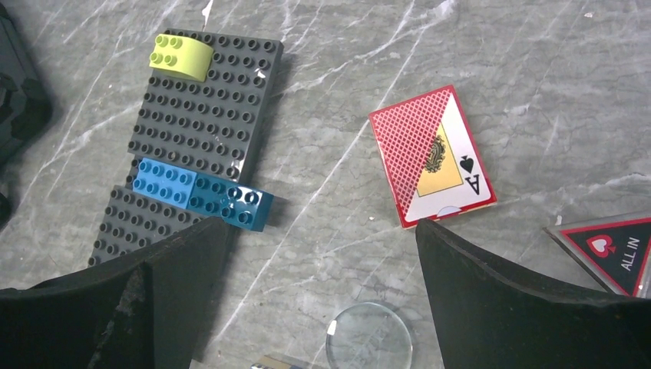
(1) camera to the dark grey studded baseplate at (197,128) distance pls
(Unit: centimeters) Round it. Number only.
Solution: 29
(2) Figure out whether the dark grey studded baseplate at (197,128) lies left or right of the hand.
Solution: left
